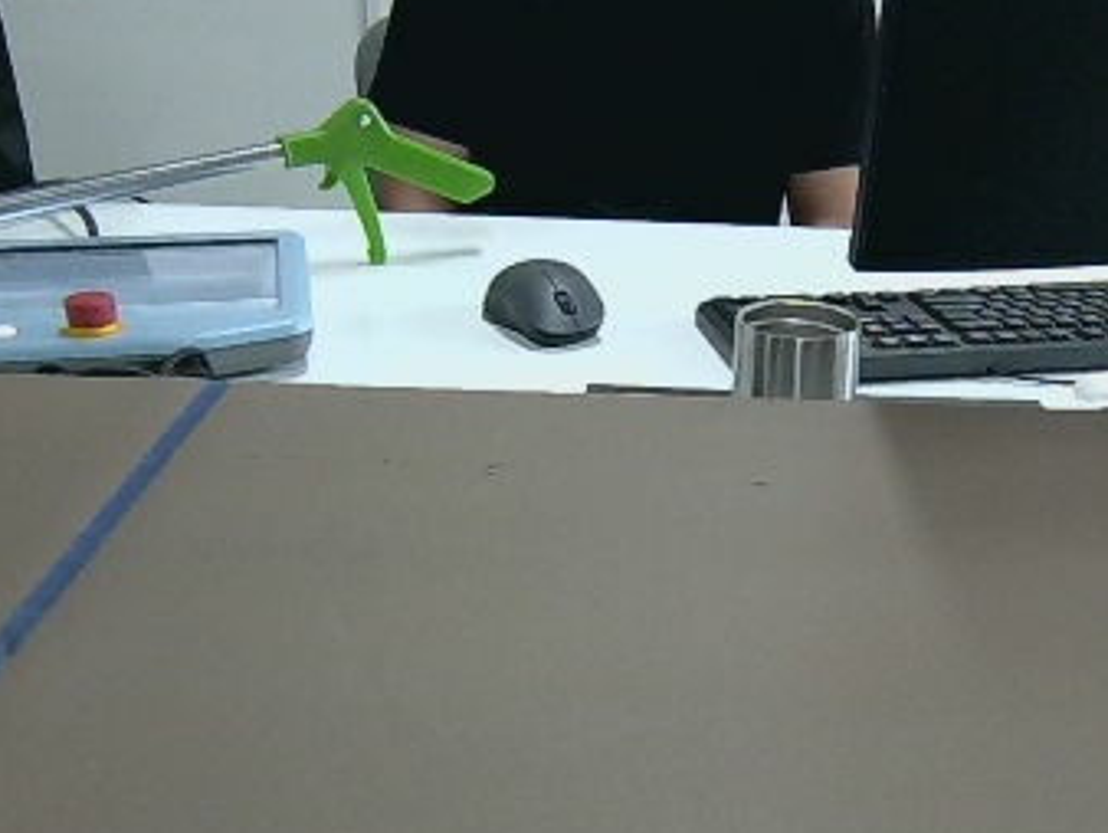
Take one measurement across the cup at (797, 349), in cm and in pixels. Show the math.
Actual size ≈ 5.6 cm
Endpoints: (732, 349), (857, 349)
Size in pixels = 857 − 732 = 125 px
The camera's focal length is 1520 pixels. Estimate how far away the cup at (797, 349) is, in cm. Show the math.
Depth = focal length × actual size / size in pixels = 1520 × 5.6 / 125 = 68.1 cm
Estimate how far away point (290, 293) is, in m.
0.979
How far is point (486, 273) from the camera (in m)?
1.145
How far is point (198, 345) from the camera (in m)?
0.893
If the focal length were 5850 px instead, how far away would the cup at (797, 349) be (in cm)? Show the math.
Depth = focal length × actual size / size in pixels = 5850 × 5.6 / 125 = 262.1 cm
